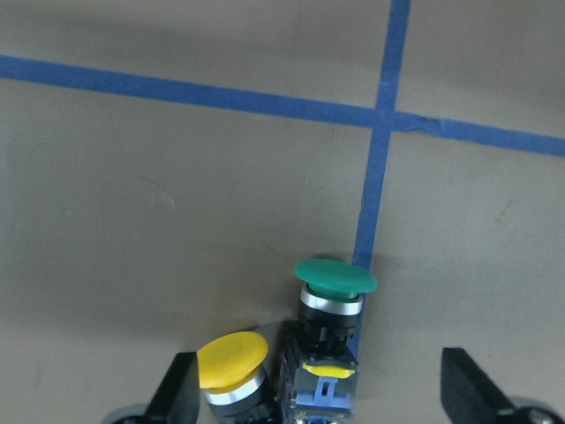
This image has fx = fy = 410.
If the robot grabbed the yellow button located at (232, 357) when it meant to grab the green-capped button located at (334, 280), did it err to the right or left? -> left
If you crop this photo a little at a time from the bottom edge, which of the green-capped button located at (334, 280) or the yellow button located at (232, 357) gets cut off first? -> the yellow button
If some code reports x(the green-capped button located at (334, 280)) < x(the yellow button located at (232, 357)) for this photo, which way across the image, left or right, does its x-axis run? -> left
